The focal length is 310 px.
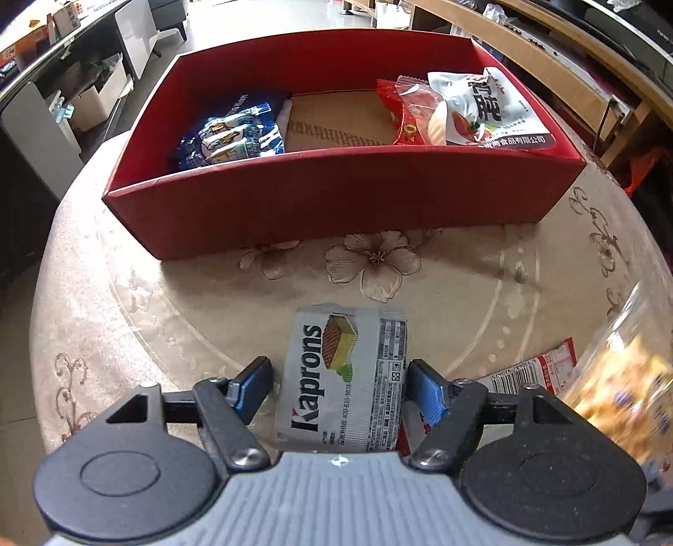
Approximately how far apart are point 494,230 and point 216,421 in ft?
0.659

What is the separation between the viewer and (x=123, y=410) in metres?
0.071

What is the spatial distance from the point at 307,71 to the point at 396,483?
0.980 ft

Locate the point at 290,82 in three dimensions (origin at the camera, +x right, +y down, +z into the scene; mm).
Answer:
(-45, -191, 237)

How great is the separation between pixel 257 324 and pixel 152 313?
71 millimetres

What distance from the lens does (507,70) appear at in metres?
0.179

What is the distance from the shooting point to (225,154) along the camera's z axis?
0.162 meters

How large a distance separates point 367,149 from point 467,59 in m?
0.217

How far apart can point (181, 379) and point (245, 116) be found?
0.553 ft

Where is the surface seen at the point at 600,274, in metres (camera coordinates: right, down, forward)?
(0.208, -0.013, 0.184)

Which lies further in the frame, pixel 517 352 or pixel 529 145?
pixel 517 352

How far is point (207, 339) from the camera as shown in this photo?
16.4 cm

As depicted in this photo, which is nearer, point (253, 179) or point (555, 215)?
point (253, 179)

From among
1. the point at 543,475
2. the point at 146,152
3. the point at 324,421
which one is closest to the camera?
the point at 543,475

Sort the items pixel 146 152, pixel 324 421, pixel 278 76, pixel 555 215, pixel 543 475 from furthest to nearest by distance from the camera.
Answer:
pixel 278 76, pixel 555 215, pixel 146 152, pixel 324 421, pixel 543 475

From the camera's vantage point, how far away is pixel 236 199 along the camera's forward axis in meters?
0.143

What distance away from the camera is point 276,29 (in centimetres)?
101.3

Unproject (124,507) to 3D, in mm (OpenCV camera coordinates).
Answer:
(-39, 39, 36)

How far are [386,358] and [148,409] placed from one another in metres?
0.098

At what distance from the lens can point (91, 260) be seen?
18.4 centimetres

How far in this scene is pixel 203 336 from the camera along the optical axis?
165mm

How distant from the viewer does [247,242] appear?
0.180m

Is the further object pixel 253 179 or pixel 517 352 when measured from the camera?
pixel 517 352
